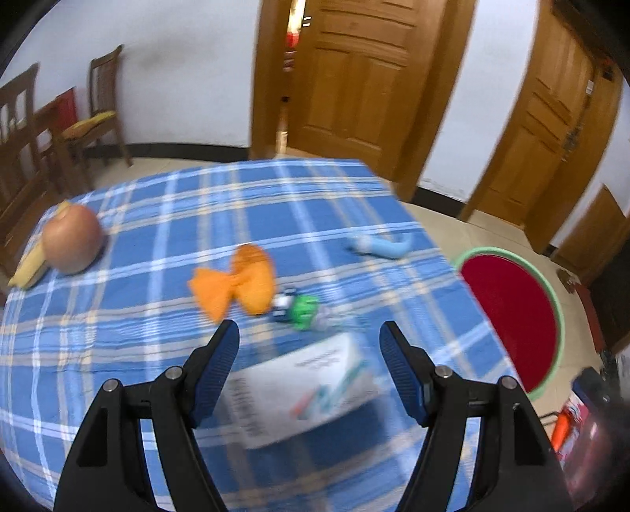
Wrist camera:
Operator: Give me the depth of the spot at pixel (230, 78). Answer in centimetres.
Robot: 95.4cm
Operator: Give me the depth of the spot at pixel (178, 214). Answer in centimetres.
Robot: 23.7cm
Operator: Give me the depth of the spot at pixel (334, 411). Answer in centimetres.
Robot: 12.2cm
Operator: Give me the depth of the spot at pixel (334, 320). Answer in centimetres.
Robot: 18.4cm
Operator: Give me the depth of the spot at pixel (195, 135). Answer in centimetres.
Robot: 123.6cm
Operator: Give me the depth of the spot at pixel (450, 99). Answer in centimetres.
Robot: 84.1cm
